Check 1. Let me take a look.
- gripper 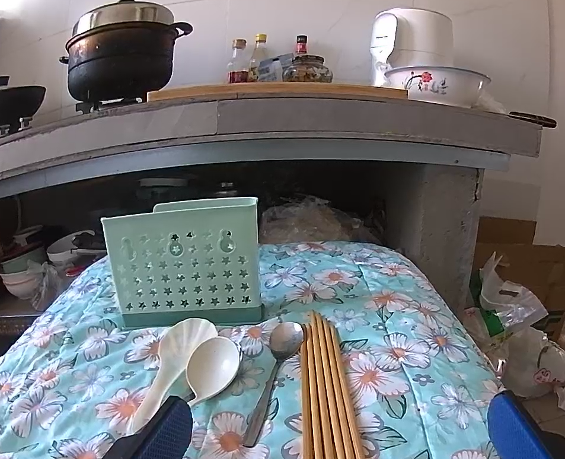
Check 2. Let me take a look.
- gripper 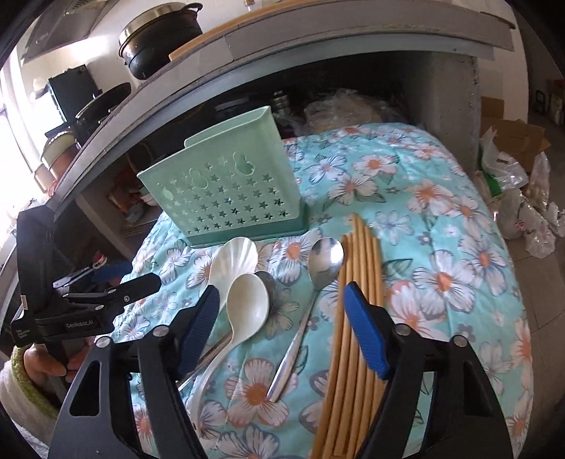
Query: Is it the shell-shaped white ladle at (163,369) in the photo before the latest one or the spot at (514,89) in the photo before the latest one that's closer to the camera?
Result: the shell-shaped white ladle at (163,369) in the photo before the latest one
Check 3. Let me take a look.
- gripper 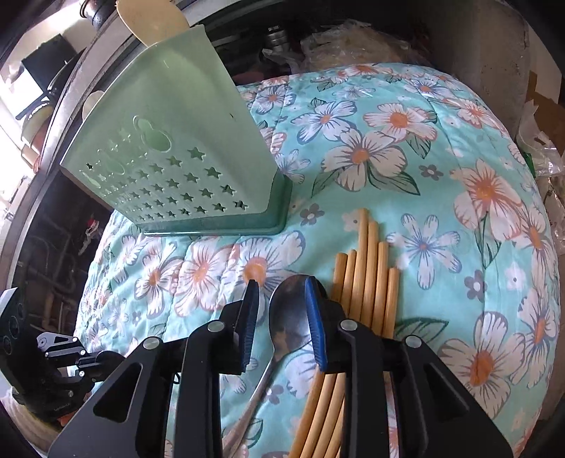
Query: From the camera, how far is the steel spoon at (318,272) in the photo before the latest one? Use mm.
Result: roughly 206 mm
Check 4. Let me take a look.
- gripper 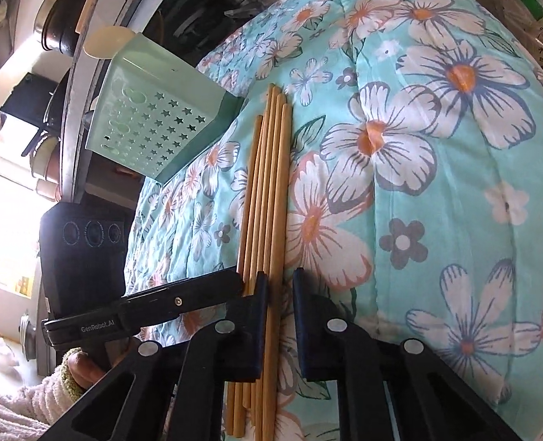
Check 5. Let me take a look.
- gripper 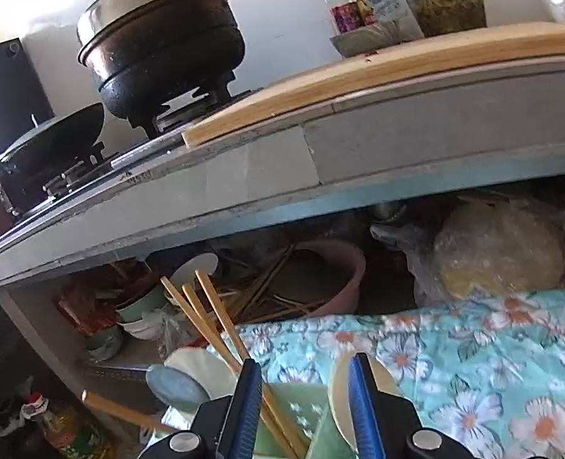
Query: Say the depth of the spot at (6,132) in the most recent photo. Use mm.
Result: roughly 972 mm
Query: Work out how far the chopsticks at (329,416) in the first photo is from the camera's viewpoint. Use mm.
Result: roughly 261 mm
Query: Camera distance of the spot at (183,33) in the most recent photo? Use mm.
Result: roughly 523 mm
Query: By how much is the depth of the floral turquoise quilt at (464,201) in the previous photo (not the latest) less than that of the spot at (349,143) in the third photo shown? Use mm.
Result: 100 mm
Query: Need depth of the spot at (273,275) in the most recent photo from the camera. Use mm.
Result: roughly 727 mm
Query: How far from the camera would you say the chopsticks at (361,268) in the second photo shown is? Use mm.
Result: roughly 189 mm
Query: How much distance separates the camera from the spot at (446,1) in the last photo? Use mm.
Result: roughly 479 mm
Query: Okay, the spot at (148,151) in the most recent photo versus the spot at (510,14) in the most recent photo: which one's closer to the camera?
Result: the spot at (148,151) in the most recent photo
